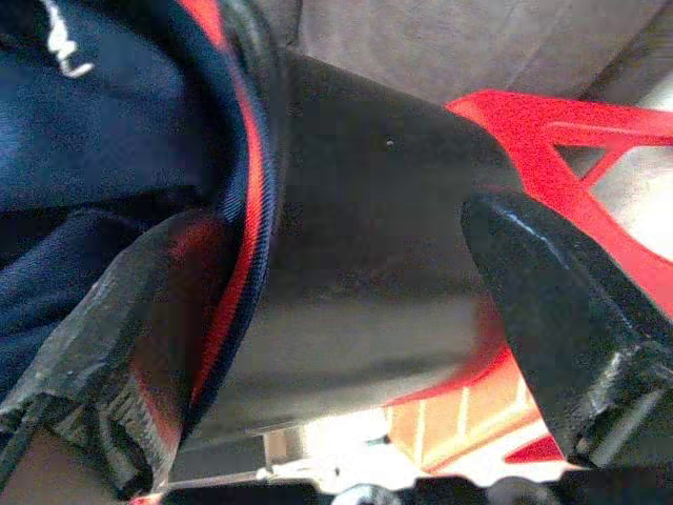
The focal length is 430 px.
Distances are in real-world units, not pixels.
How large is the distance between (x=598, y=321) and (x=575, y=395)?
15 millimetres

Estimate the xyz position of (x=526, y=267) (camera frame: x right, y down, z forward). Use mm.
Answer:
(35, 3, 80)

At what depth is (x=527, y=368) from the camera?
83mm

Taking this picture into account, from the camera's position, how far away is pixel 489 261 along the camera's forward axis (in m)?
0.10

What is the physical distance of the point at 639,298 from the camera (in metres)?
0.06

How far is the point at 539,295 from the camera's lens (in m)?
0.08

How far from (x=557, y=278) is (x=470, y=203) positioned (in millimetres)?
34

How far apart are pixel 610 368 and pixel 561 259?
0.02 meters

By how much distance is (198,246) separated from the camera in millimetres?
84

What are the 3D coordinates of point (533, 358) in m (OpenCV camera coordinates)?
(0.037, 0.020, 0.080)

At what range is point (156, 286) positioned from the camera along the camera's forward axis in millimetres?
68

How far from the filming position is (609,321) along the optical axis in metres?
0.06

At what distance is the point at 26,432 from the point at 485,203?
0.09 m

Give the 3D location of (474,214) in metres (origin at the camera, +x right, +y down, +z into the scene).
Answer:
(0.031, -0.008, 0.099)

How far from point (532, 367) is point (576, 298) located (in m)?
0.02

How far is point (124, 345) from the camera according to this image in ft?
0.20

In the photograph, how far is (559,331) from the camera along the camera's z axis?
7.2 cm
